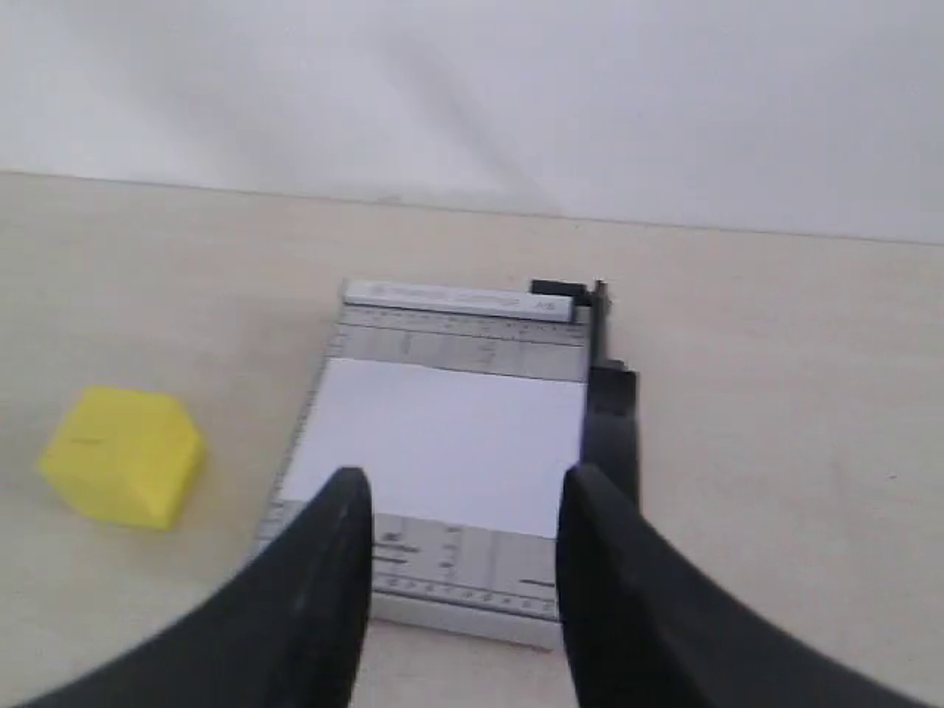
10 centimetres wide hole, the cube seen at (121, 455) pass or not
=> yes
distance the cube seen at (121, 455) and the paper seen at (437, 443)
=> Around 18.3 centimetres, point to point.
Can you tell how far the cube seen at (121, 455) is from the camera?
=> That's 42.5 centimetres.
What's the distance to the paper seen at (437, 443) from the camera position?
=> It's about 43.7 centimetres away.
